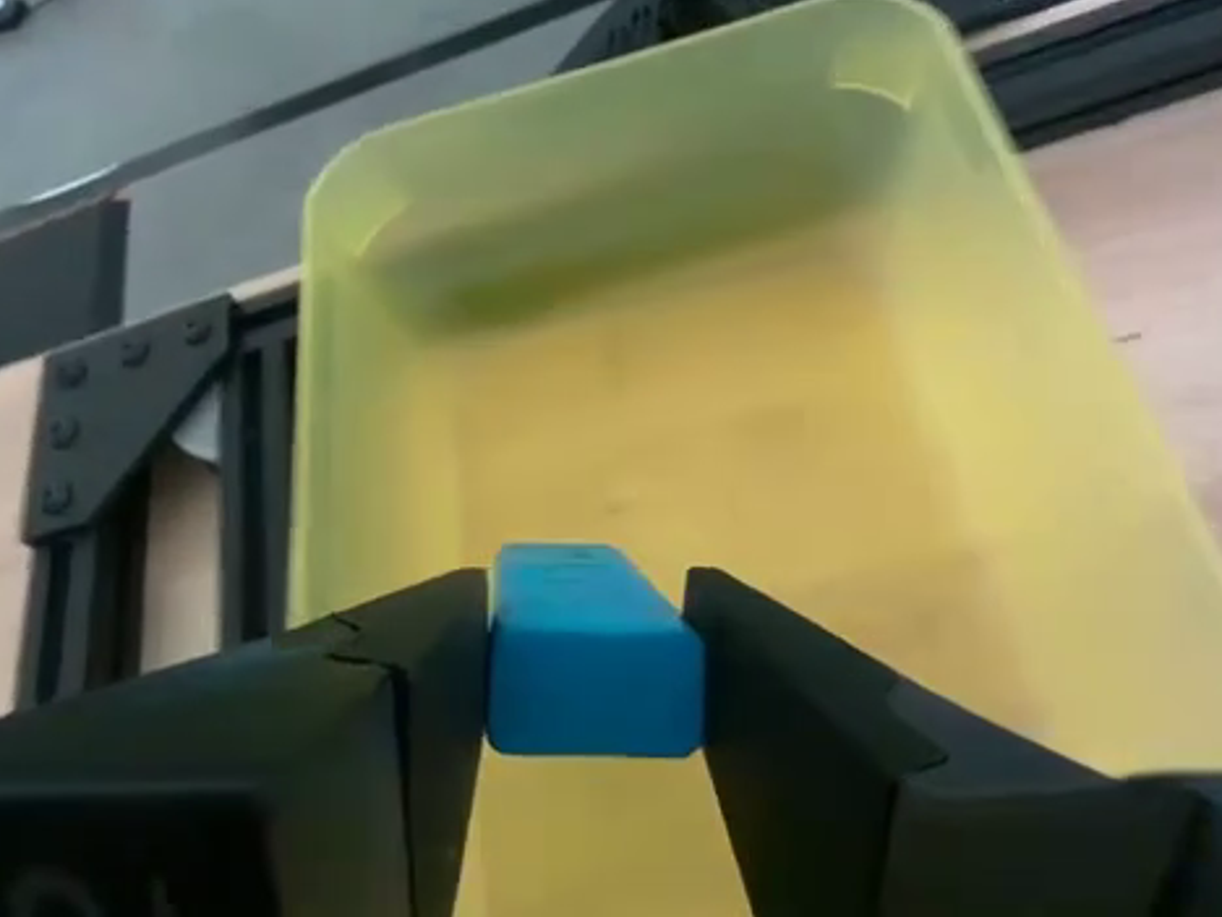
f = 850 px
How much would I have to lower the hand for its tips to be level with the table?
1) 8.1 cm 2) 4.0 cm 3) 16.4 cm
1)
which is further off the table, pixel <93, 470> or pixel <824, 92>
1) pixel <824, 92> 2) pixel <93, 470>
1)
